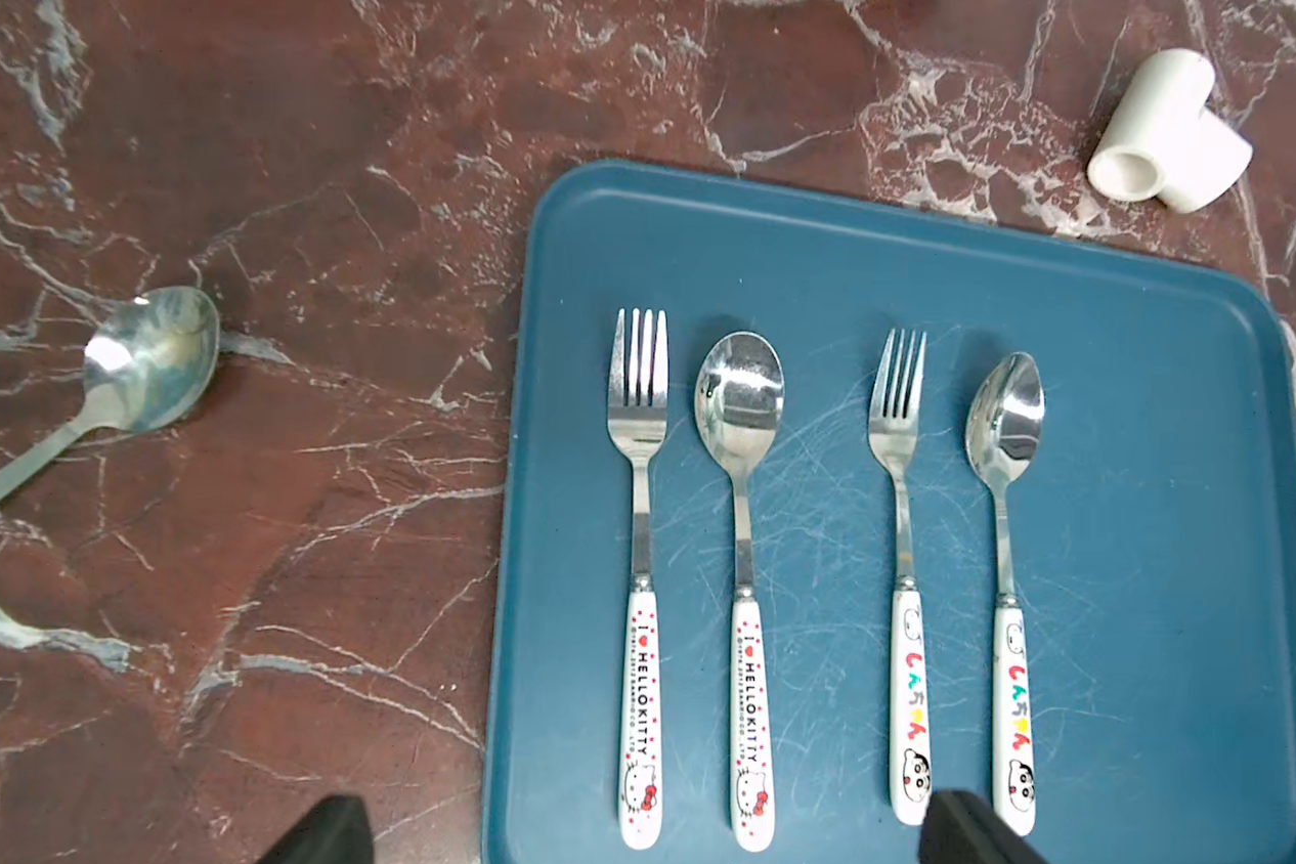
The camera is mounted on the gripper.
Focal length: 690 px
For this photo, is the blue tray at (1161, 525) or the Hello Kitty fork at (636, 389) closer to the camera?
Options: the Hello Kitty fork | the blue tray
the Hello Kitty fork
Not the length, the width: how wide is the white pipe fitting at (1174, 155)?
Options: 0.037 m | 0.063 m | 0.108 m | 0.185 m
0.063 m
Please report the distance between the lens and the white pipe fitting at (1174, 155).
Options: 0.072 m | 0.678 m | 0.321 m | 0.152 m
0.321 m
